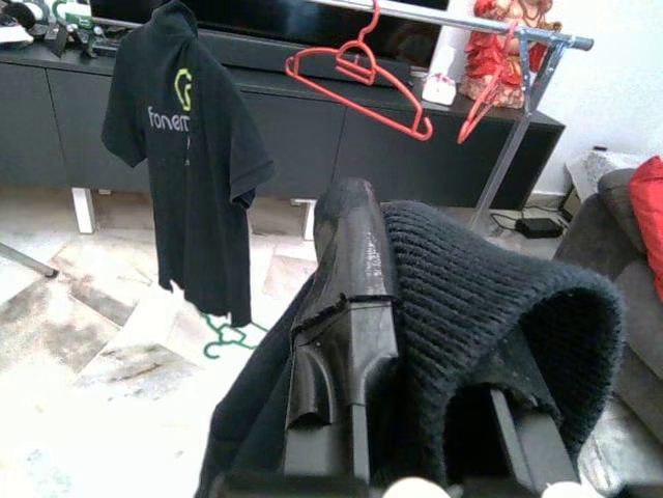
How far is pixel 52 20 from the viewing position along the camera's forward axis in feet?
4.077

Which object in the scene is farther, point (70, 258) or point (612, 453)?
point (70, 258)

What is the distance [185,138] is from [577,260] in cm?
110.6

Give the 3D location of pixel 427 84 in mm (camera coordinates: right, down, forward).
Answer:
(302, -514, 1353)

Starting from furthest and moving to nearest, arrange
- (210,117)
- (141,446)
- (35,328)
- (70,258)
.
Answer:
(70,258), (35,328), (141,446), (210,117)

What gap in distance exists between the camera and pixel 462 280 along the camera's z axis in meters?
0.064

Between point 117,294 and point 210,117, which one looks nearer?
point 210,117

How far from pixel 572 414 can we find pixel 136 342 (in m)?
1.136

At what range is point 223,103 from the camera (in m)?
0.668

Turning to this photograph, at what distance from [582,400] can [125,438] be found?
99.4 cm

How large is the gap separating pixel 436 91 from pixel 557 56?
56.6cm

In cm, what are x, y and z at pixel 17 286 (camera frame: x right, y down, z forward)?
(-84.8, 11.2, 112.4)

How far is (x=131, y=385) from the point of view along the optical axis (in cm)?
95.9

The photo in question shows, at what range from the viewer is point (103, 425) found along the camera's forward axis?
876 mm

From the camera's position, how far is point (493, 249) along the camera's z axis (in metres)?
0.068

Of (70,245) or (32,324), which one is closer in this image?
(32,324)

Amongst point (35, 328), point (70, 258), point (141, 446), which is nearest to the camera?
point (141, 446)

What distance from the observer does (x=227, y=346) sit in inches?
43.43

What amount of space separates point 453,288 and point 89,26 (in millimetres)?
1535

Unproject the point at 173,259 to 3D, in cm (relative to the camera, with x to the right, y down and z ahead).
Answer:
(-35.7, 3.4, 94.0)

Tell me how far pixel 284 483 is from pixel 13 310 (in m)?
1.298

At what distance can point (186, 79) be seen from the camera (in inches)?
27.14

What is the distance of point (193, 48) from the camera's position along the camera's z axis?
66.4 cm
